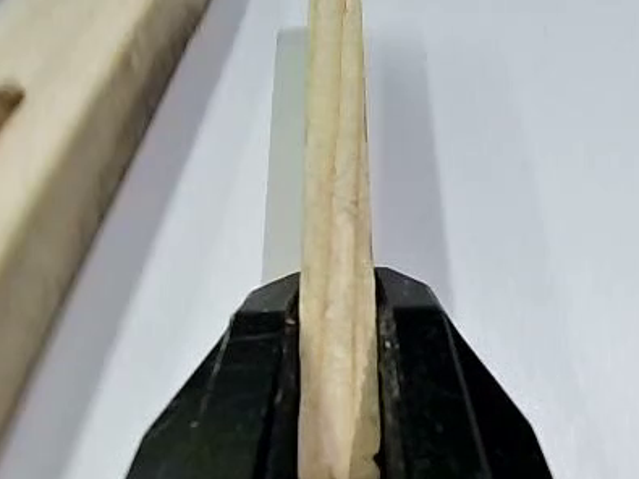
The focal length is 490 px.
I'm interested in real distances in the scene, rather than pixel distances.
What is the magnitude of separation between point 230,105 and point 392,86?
1.97 inches

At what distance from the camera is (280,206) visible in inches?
5.00

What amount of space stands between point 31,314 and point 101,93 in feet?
0.178

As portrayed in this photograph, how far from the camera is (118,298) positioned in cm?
11.1

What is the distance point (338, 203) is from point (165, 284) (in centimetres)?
5.2

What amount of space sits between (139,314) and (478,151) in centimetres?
10.0

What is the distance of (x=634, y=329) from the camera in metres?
0.110

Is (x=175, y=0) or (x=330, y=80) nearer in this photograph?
(x=330, y=80)

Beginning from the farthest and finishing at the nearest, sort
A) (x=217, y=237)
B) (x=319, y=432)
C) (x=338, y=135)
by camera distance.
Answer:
(x=217, y=237) → (x=338, y=135) → (x=319, y=432)

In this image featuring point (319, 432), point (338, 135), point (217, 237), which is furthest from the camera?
point (217, 237)

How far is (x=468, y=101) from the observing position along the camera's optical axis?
0.500 feet

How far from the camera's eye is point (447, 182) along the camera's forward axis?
0.133 meters

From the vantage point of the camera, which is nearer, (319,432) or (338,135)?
(319,432)

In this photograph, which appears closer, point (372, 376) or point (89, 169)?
point (372, 376)

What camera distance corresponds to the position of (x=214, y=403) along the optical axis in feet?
0.201

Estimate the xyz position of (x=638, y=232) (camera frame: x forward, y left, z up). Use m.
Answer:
(0.126, -0.082, 0.002)

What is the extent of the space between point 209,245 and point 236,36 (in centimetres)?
8.2

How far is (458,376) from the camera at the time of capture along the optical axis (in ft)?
0.204

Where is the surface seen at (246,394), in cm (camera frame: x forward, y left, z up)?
(6.2, 0.9, -2.0)

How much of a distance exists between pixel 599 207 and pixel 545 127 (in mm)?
31

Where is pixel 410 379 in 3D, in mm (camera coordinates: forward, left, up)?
(62, -12, -18)

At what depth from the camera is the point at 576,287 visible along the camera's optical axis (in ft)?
0.381

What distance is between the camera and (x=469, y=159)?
138mm
